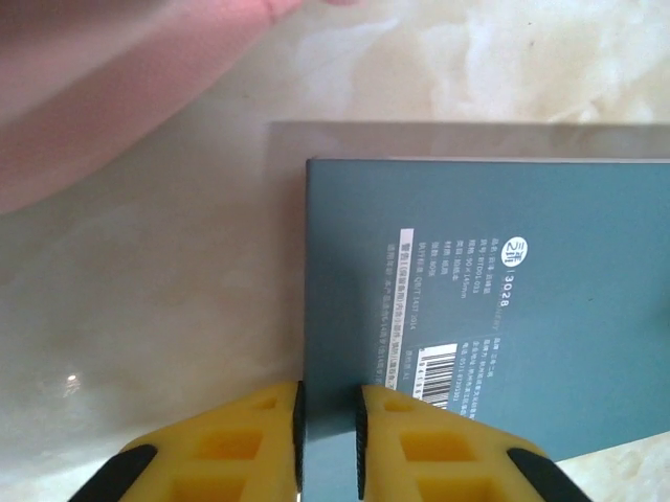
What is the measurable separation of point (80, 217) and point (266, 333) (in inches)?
1.73

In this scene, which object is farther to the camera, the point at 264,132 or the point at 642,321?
the point at 642,321

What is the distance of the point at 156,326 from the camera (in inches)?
3.31

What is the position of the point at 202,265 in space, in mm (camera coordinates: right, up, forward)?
(-25, -2, 83)

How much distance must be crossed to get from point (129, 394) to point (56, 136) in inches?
2.09

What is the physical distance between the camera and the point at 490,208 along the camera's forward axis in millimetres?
87

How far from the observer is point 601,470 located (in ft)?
0.530

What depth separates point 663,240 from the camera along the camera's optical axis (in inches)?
4.25

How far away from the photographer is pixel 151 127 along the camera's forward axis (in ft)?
0.236

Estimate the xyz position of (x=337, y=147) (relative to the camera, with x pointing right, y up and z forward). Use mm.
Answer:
(2, 22, 85)

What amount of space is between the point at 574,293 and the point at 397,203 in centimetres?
5.7

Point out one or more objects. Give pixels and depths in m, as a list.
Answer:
- blue book (492,345): 0.100 m

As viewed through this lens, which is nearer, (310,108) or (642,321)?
(310,108)

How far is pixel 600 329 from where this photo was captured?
111 millimetres

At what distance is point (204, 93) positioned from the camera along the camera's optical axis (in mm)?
73

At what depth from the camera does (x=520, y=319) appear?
100mm

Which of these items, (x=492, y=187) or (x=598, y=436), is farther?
(x=598, y=436)
